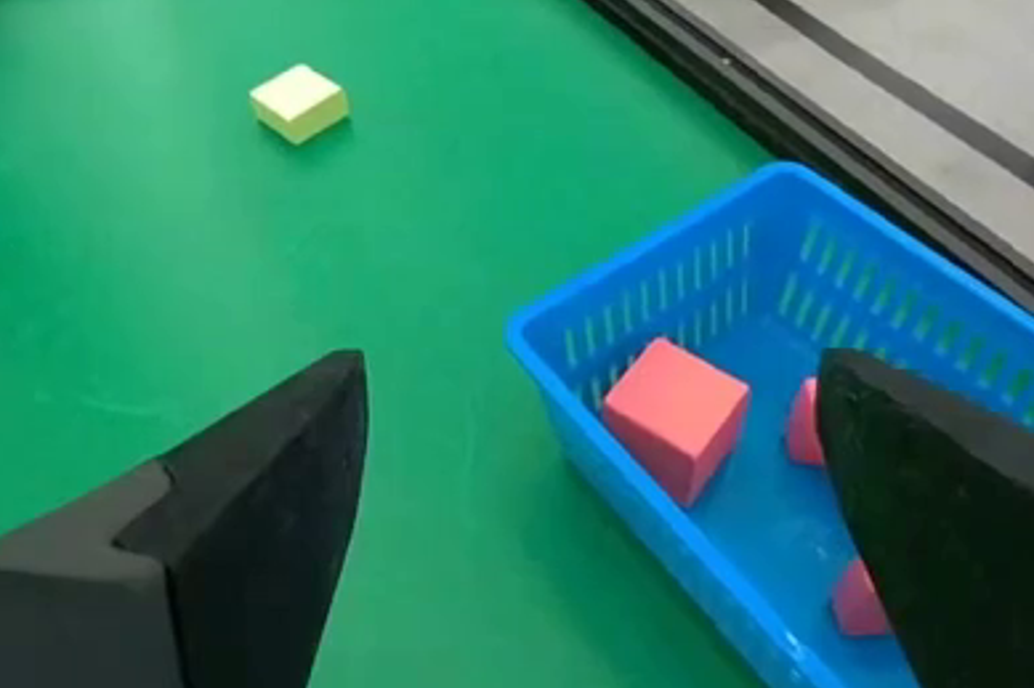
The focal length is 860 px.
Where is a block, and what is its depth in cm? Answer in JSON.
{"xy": [299, 102], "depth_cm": 36.8}
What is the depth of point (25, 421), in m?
0.280
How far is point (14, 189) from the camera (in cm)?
36.0
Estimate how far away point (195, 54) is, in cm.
42.5
